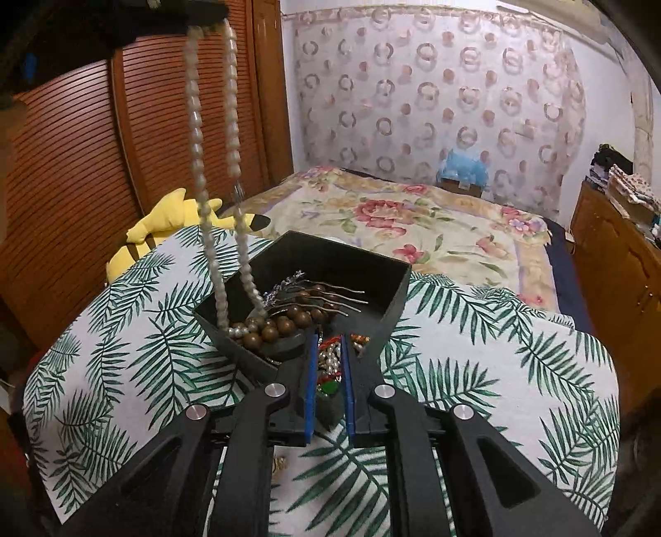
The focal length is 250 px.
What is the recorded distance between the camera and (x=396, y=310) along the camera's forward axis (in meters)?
0.190

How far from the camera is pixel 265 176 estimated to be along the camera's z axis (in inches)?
50.28

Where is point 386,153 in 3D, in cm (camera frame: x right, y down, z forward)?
(45.4, -99.3, 181.0)

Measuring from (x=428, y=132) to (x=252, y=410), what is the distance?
200.2 centimetres

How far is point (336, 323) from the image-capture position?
22.8cm

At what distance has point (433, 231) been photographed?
0.899 meters

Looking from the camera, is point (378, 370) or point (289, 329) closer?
point (378, 370)

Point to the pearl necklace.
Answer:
(198, 165)

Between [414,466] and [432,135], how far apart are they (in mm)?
2004

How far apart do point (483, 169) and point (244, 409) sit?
1.976 m

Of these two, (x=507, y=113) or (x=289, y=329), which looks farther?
(x=507, y=113)

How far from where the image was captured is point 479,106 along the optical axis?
1.237 meters

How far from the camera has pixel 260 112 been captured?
42.30 inches

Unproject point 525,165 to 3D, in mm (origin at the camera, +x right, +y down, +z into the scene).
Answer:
(1393, -809, 1270)

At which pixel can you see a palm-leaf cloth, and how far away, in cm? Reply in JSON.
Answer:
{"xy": [496, 351], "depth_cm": 18.7}

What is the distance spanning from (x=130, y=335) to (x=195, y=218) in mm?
504

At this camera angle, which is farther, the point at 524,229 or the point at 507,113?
the point at 507,113

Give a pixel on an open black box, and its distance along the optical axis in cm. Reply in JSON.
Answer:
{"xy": [397, 298], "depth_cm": 17.7}

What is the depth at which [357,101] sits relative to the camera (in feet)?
5.357

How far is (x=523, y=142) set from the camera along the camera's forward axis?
119.2 centimetres
